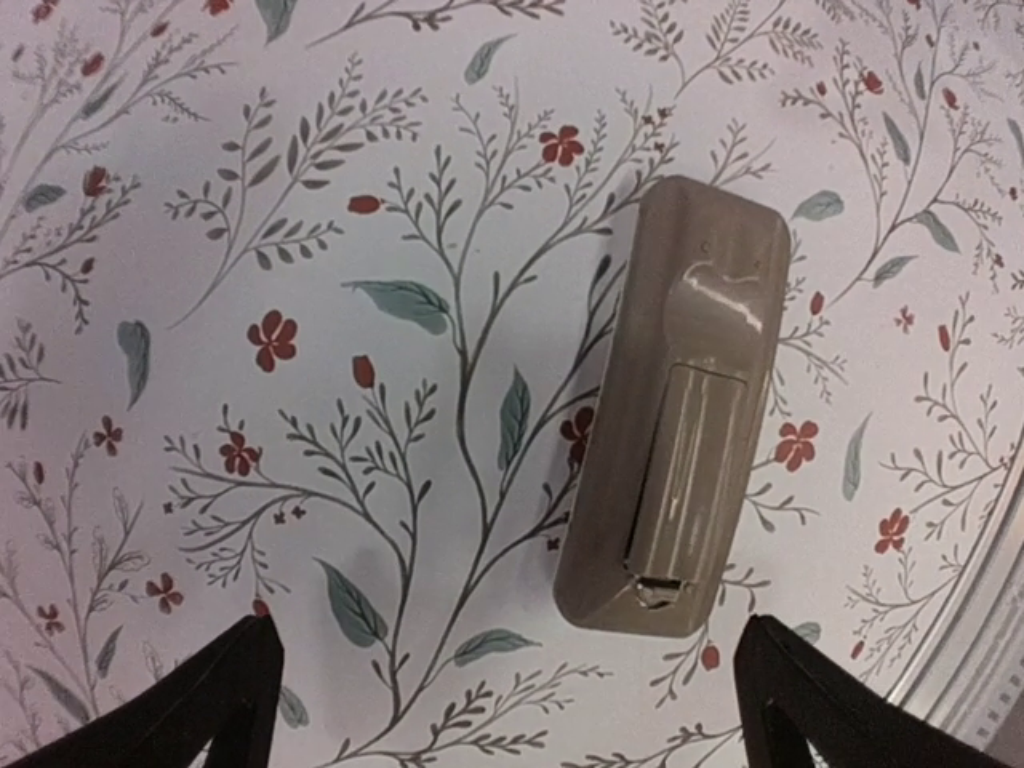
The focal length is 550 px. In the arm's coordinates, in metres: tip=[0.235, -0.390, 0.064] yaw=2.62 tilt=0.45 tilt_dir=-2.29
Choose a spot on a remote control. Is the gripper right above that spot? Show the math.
Remote control: at (680, 400)
Going straight down, the gripper lands at: (489, 556)
Gap right in the image ≈ 0.048 m
Gap up in the image ≈ 0.047 m
Image right, in the arm's axes = (cos(yaw), sin(yaw)) = (cos(2.62), sin(2.62)) = (-0.867, 0.498)
Image up, in the arm's axes = (-sin(yaw), cos(yaw)) = (-0.498, -0.867)
Move = gap right · image right + gap up · image up = 0.048 · (-0.867, 0.498) + 0.047 · (-0.498, -0.867) = (-0.065, -0.017) m
Goal = tip + move = (0.235, -0.390) + (-0.065, -0.017) = (0.170, -0.407) m
Distance to move = √((-0.065)² + (-0.017)²) = 0.067 m
Lined up (within 0.02 m)? 0.067 ≥ 0.02, so no
